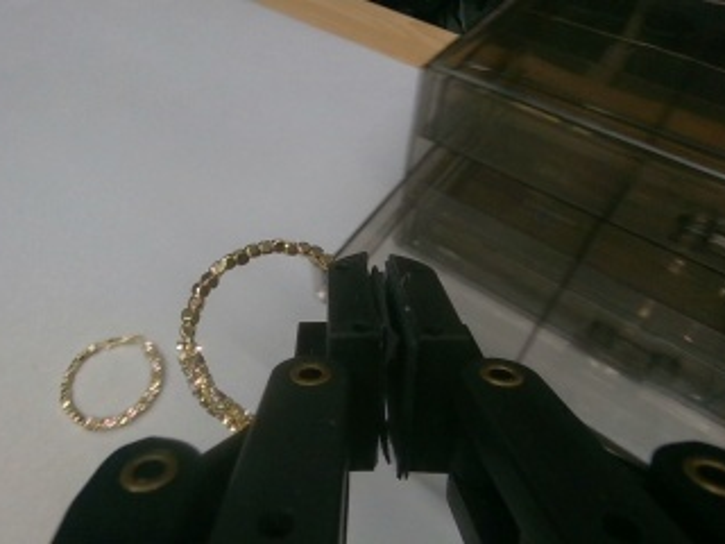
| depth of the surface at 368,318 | 3 inches |
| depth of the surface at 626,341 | 8 inches |
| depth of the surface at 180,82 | 14 inches |
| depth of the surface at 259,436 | 2 inches |
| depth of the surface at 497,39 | 8 inches |
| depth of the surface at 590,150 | 7 inches |
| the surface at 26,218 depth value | 10 inches |
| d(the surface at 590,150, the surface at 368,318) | 5 inches |
